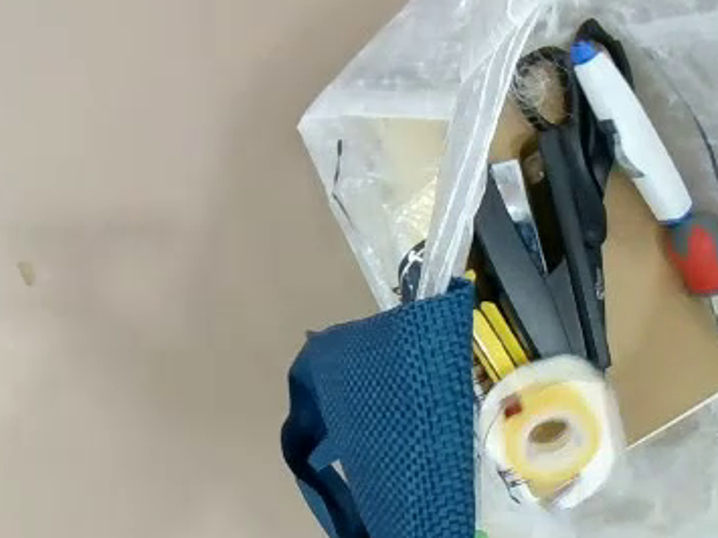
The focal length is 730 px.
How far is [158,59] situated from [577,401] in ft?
0.872

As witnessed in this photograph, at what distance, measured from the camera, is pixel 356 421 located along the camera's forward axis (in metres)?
0.118

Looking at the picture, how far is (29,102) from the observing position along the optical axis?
0.344 m

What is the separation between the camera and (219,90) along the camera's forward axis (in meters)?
0.360

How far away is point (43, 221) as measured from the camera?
346 mm

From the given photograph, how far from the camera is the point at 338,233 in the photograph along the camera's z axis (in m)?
0.371

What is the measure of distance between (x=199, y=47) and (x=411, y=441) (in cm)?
29.9

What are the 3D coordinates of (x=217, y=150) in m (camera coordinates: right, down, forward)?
(-0.071, -0.060, 0.360)

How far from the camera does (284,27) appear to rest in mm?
364

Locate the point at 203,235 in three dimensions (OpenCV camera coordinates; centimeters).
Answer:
(-7.8, -1.8, 36.0)

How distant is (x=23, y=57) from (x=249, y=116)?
4.91 inches

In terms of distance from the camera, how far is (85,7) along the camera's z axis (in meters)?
0.348

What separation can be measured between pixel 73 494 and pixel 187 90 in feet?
0.697

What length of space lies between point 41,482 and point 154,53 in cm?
22.4

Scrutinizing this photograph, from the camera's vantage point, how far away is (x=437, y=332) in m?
0.110

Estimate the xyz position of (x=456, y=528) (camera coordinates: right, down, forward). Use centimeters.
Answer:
(1.5, 4.1, 10.9)

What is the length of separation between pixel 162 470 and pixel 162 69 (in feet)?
0.663

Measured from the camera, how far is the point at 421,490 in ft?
0.358
